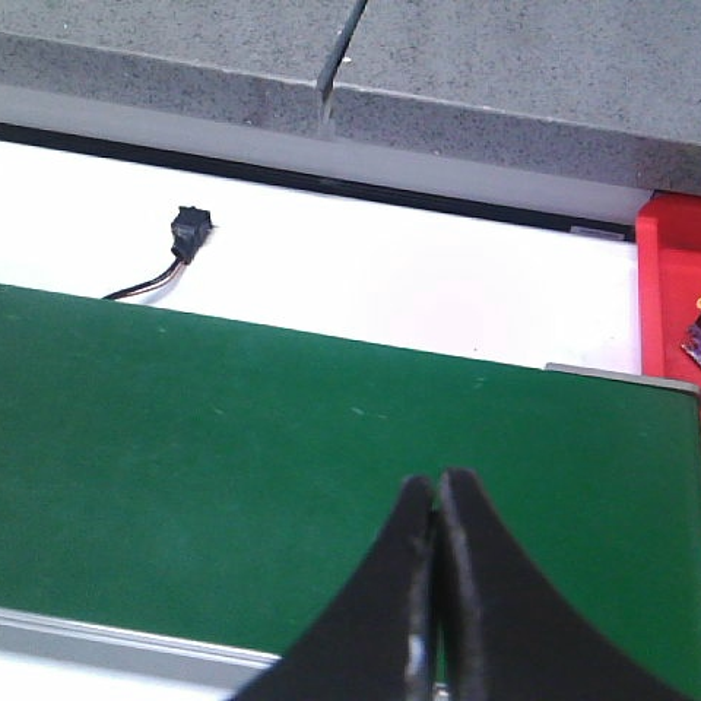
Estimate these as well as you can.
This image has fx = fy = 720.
### With equal real widths, which would appear narrower in the image: the small black connector @ (x=189, y=228) or the green conveyor belt @ (x=263, y=469)?
[A] the small black connector
[B] the green conveyor belt
A

### Tap the small black connector @ (x=189, y=228) on its right side, camera view. Does the small black connector @ (x=189, y=228) end up closer or farther, relative to the grey stone slab @ (x=555, y=72)?
[A] closer
[B] farther
B

### Always grabbing the rightmost remaining item in view, which of the grey stone slab @ (x=555, y=72) or the small black connector @ (x=189, y=228) gets picked second?
[A] the small black connector
[B] the grey stone slab
A

### As the camera sees it, are both 'the gripper isn't right of the green conveyor belt @ (x=263, y=469)' and 'the green conveyor belt @ (x=263, y=469) isn't left of the gripper' true?
[A] no
[B] yes
A

